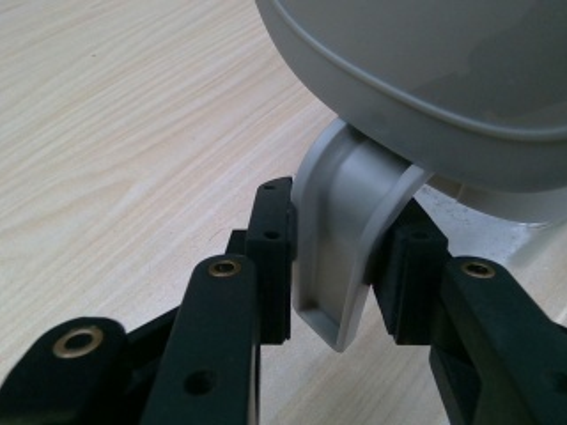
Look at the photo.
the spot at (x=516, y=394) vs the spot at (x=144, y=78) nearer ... The spot at (x=516, y=394)
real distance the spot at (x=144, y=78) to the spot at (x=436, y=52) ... 229 mm
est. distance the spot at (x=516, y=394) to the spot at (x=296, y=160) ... 163 mm
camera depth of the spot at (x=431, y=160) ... 73 mm
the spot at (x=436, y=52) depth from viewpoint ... 67 mm
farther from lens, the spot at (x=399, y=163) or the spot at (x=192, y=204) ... The spot at (x=192, y=204)
